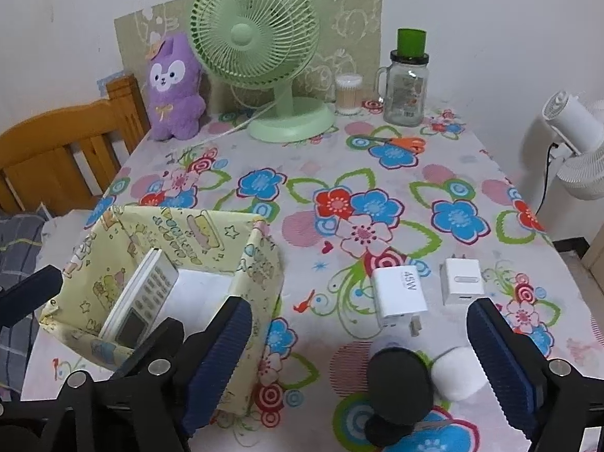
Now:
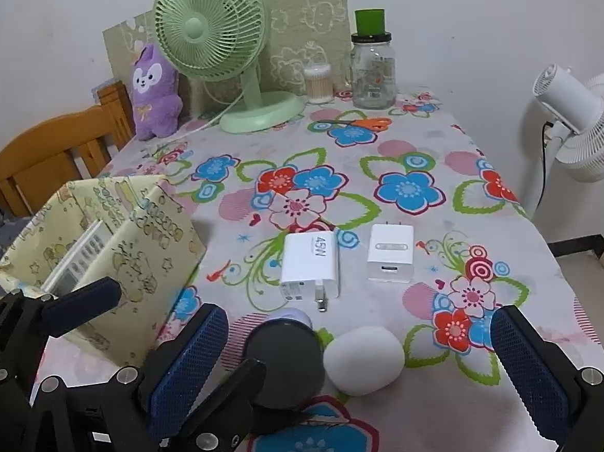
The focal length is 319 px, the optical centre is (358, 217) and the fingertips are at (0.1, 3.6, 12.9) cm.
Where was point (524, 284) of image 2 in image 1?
[556, 305]
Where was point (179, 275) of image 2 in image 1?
[270, 310]
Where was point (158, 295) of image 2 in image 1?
[260, 335]
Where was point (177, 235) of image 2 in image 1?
[271, 272]
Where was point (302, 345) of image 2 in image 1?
[414, 370]
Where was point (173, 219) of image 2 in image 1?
[268, 259]
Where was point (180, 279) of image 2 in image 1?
[269, 313]
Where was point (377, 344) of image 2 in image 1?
[470, 362]
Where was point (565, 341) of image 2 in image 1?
[586, 348]
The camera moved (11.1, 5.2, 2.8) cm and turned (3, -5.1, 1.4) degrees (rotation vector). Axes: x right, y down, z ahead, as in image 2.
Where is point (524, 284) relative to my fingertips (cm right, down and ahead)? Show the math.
In image 1: (556, 305)
Lens distortion: too large to triangulate
Depth by eye: about 24.8 cm
Right of the camera: about 14.6 cm
Down from the camera: about 5.9 cm
From the fingertips = (right, down, depth) - fingertips = (14.6, 5.9, 24.8) - (0.1, 3.6, 12.9) = (14.5, 2.3, 11.9) cm
If I closed now, would that point be between the fingertips? no
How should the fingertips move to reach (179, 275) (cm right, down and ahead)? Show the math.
In image 1: (270, 310)
Lens distortion: too large to triangulate
Depth by eye: about 25.8 cm
Right of the camera: about -16.5 cm
Down from the camera: about 5.4 cm
From the fingertips = (right, down, depth) - fingertips = (-16.5, 5.4, 25.8) - (0.1, 3.6, 12.9) = (-16.6, 1.8, 12.9) cm
If I closed now, would that point be between the fingertips? no
